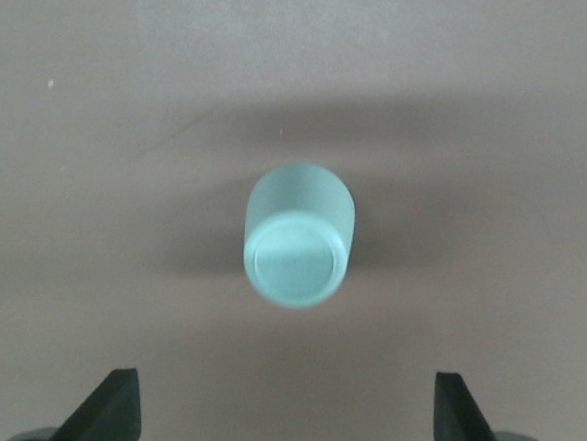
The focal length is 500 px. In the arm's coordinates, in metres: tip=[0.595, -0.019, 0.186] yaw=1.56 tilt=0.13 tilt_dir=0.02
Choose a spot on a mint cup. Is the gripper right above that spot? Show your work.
Mint cup: at (301, 206)
Spot straight below the gripper: (302, 263)
Offset right in the picture: about -0.001 m
Offset up in the picture: about 0.028 m
Picture right, in the arm's axes = (cos(yaw), sin(yaw)) = (cos(1.56), sin(1.56)) = (0.011, 1.000)
Picture up, in the arm's axes = (-sin(yaw), cos(yaw)) = (-1.000, 0.011)
Move = offset right * picture right + offset up * picture up = -0.001 * (0.011, 1.000) + 0.028 * (-1.000, 0.011) = (-0.028, -0.001) m
Target = tip + move = (0.595, -0.019) + (-0.028, -0.001) = (0.567, -0.020) m
Distance to move = sqrt((-0.028)^2 + (-0.001)^2) = 0.028 m
Lined up (within 0.02 m)? 0.028 >= 0.02, so no
